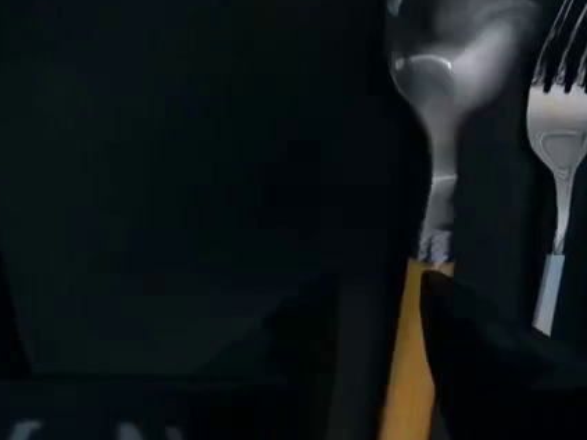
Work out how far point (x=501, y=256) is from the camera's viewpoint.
I'd estimate 127 millimetres.
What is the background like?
A dark, nearly black surface
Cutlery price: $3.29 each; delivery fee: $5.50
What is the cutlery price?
$3.29 each
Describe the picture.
A metal spoon with a yellow handle and a fork with a pale handle are seen against a very dark background.
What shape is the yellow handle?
It is long, narrow and fairly straight.
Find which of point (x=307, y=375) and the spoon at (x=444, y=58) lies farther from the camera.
The farther one is the spoon at (x=444, y=58).
